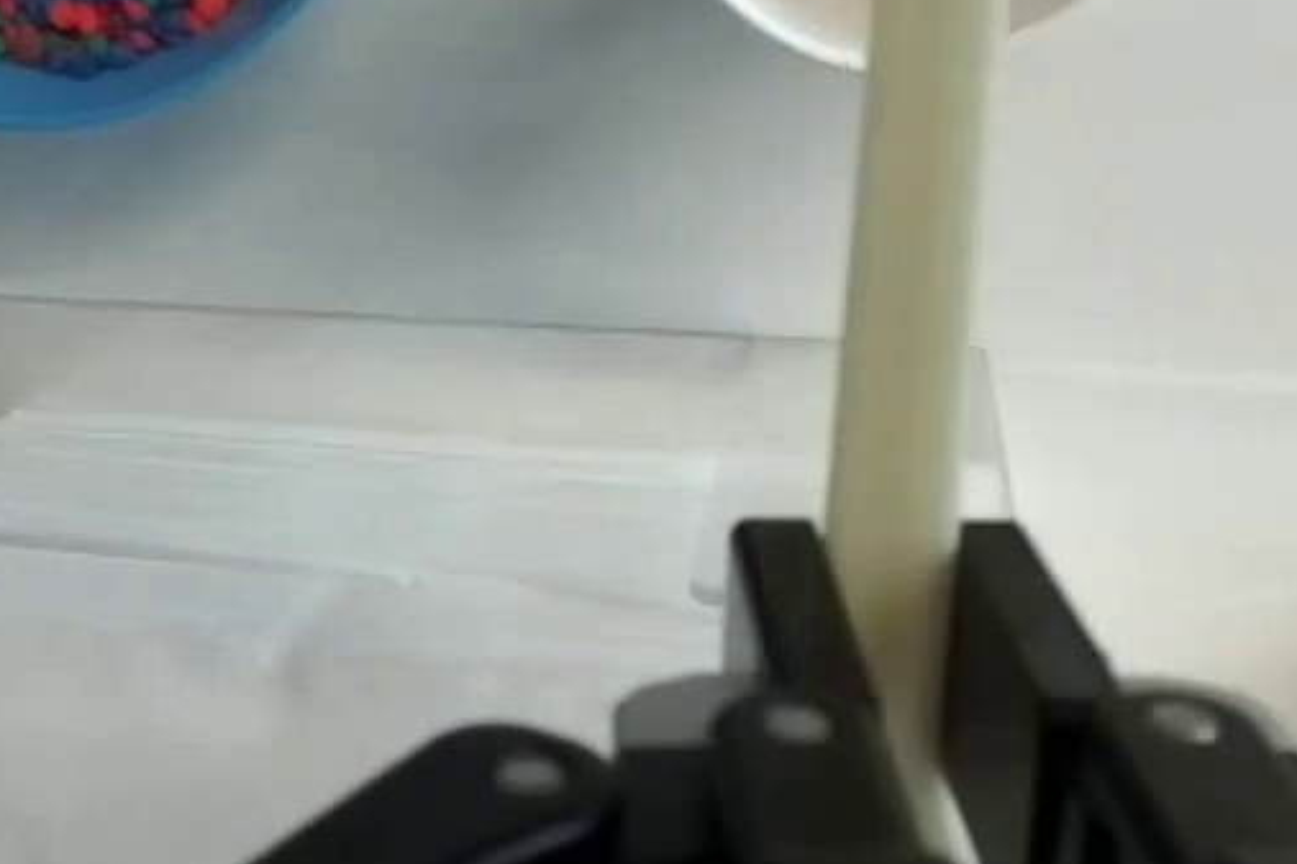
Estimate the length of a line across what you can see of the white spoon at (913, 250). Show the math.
Actual span ≈ 1.0 cm
Edges: (850, 245), (977, 255)
Apparent span = sqrt((977 - 850)^2 + (255 - 245)^2) = 127 px
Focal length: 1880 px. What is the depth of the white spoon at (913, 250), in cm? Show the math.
Distance from the camera = focal length * actual span / apparent span = 1880 * 1.0 / 127 = 14.8 cm
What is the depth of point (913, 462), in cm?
15.4
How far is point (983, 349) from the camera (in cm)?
44.1
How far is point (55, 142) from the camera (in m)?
0.460
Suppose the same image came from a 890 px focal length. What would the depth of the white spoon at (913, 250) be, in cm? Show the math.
Distance from the camera = focal length * actual span / apparent span = 890 * 1.0 / 127 = 7.0 cm
